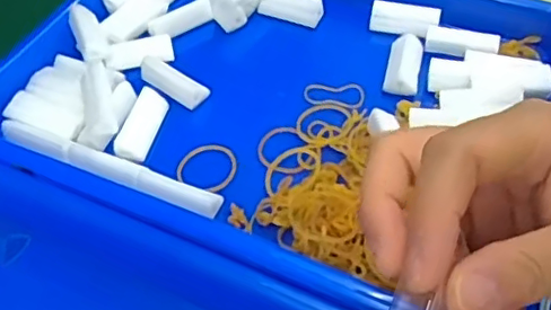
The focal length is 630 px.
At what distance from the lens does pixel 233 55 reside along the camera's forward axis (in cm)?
44.8

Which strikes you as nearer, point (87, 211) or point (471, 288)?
point (471, 288)

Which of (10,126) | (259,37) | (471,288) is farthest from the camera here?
(259,37)

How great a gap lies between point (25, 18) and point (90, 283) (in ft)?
3.835

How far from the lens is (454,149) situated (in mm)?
194

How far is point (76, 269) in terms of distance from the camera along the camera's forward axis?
1.091ft

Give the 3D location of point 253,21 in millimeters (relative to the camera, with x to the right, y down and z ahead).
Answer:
(-16, -95, 444)

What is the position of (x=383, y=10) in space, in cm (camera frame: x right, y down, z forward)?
(7.3, -9.8, 42.2)

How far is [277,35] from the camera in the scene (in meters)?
0.445

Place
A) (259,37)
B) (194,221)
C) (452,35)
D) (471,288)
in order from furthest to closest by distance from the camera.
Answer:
1. (259,37)
2. (452,35)
3. (194,221)
4. (471,288)

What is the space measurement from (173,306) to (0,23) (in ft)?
3.927

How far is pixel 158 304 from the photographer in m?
0.317

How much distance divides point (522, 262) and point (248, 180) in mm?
184

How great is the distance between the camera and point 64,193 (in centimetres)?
32.9

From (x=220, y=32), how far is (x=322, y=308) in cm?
22.8

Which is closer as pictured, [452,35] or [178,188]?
[178,188]

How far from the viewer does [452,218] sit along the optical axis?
0.624 feet

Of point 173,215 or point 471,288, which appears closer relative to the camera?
point 471,288

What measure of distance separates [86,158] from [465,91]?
0.714 ft

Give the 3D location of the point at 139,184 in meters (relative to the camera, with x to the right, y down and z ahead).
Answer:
(-0.072, 0.015, 0.337)

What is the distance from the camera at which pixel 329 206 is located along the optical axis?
1.075ft

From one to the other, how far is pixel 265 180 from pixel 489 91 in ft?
0.449

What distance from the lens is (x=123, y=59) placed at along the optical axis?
0.405 metres
